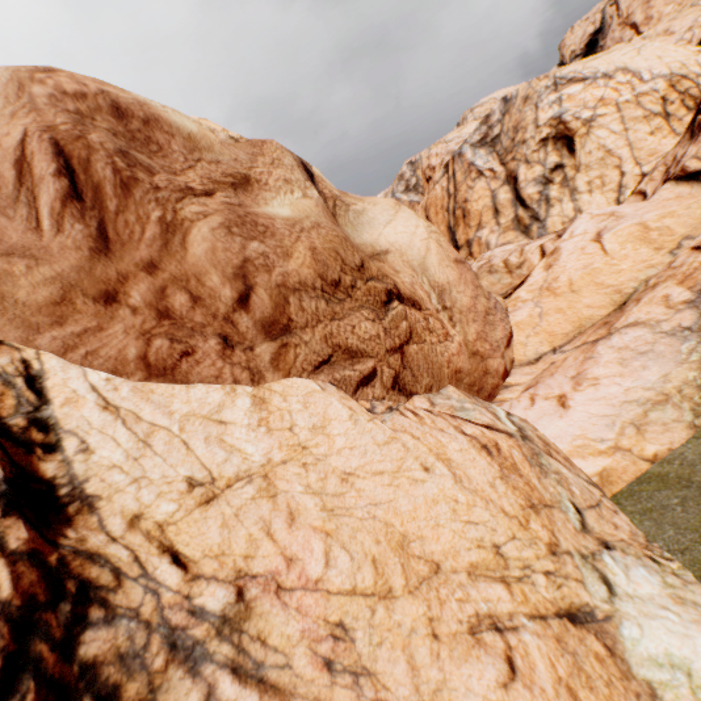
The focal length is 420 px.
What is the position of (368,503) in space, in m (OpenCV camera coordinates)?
(0.26, 2.38, 6.79)

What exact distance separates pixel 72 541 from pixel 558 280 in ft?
53.2

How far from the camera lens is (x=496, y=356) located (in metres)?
14.0

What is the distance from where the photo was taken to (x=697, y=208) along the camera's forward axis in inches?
571

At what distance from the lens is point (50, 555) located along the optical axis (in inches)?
169

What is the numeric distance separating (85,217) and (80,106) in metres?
2.98

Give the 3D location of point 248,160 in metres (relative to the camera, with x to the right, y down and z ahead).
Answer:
(-2.75, -5.13, 10.86)

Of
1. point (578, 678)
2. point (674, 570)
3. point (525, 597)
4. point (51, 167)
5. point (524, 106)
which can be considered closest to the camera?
point (578, 678)

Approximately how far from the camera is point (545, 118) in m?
26.4

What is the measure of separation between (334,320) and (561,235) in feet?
42.9

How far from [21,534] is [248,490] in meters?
2.89

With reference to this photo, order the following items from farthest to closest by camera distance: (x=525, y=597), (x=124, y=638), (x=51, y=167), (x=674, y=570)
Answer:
(x=674, y=570)
(x=51, y=167)
(x=525, y=597)
(x=124, y=638)

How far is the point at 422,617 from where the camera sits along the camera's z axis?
214 inches

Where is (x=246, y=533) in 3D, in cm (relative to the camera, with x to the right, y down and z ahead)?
(-142, 245, 575)

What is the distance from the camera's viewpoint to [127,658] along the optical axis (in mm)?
4098

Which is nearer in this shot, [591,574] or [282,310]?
[591,574]

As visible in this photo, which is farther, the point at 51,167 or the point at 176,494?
the point at 51,167

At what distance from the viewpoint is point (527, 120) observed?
27432 millimetres

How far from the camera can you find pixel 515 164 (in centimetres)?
2746

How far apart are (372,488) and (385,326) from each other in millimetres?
4501

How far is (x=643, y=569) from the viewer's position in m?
7.26

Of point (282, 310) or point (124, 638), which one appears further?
point (282, 310)

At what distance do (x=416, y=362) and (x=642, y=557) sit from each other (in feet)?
18.3
